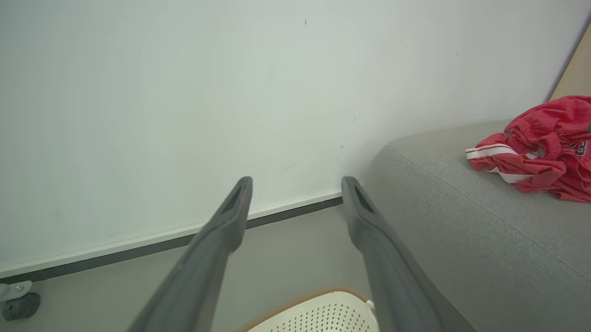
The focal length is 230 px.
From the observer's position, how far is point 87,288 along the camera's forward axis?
0.561m

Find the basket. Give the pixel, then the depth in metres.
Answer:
(323,313), 0.484 metres

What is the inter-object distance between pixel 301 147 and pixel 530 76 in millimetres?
1118

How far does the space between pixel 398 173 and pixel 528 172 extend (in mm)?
242

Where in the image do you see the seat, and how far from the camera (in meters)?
(462, 221), 0.438 meters

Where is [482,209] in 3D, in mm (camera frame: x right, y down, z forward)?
(355, 62, 418)

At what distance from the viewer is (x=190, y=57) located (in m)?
0.448

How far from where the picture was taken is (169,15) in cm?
39.8

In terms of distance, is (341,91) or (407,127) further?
(407,127)

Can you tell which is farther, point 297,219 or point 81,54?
point 297,219

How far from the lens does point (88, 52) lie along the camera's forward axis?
37.9 centimetres

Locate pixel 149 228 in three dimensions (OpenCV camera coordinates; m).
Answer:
(-0.413, 0.144, 0.618)

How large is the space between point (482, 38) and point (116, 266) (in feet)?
4.400

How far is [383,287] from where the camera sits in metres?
0.085

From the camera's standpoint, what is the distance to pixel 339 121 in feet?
2.230

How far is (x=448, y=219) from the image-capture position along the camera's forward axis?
0.460 m

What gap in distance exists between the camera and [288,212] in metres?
0.800

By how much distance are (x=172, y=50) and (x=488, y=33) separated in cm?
95.2

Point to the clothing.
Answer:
(540, 152)

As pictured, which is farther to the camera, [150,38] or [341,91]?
[341,91]
